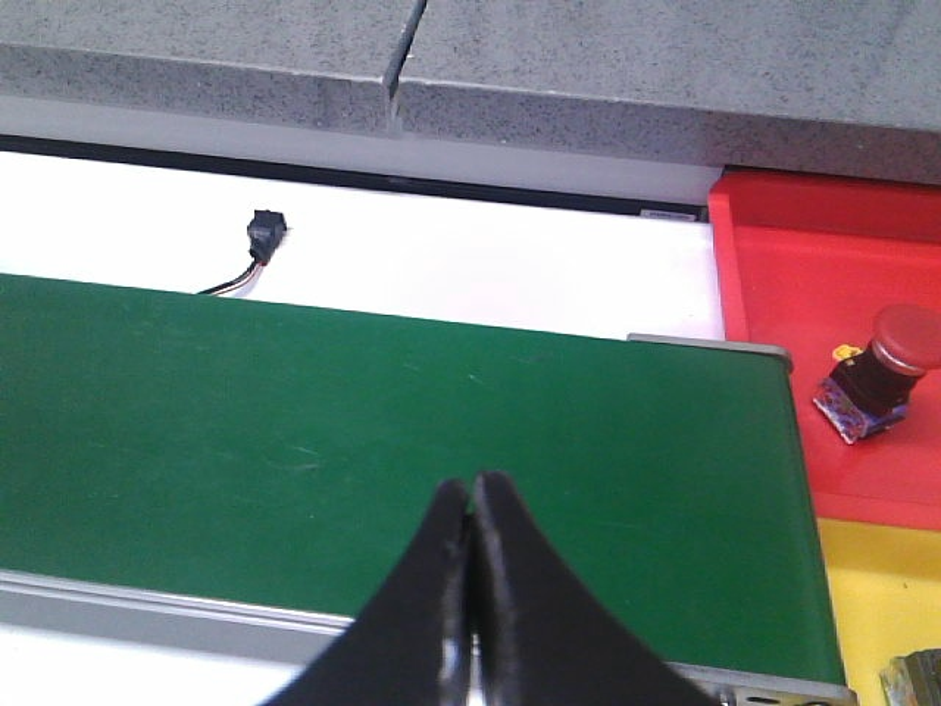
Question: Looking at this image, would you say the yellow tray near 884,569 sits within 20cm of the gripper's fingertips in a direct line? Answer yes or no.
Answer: no

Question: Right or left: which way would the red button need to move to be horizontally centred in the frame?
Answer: left

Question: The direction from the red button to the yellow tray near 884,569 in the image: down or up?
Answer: down

